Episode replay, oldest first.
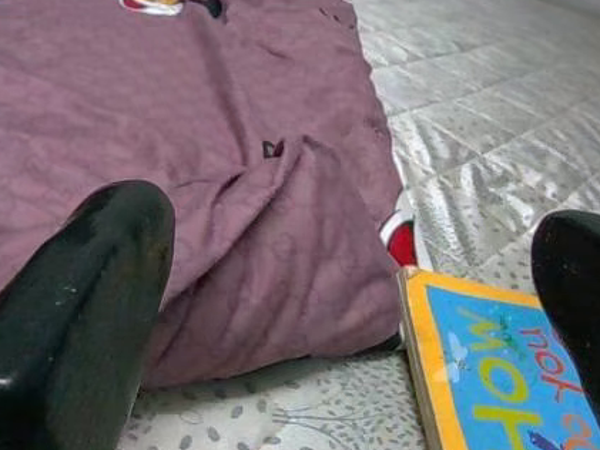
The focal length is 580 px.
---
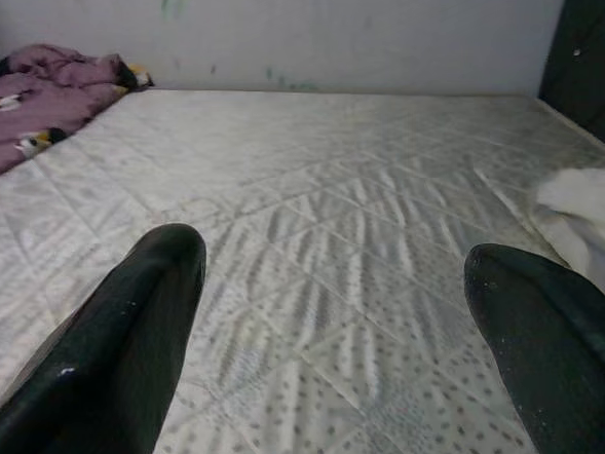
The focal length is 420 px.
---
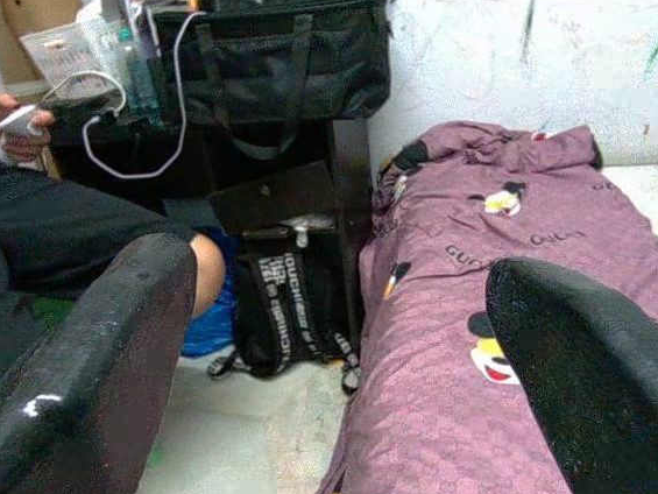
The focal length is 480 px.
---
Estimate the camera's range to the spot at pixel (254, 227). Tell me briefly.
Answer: 1.074 m.
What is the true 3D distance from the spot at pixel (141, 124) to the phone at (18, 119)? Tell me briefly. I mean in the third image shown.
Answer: roughly 0.290 m
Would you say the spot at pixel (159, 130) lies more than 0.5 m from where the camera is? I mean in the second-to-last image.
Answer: Yes.
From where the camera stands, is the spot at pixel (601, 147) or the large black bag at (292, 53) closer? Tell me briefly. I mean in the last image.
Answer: Closer: the large black bag at (292, 53)
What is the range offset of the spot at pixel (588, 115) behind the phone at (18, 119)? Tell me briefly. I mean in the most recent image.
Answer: Something like 0.438 m.
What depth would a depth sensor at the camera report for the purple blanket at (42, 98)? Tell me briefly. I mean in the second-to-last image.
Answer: About 1.198 m from the camera.
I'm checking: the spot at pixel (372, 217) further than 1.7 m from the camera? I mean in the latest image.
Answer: No.
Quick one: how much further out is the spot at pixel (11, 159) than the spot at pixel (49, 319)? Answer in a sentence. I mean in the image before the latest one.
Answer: It's 0.390 m farther away.
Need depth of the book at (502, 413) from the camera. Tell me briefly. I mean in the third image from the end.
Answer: Close to 0.328 m.
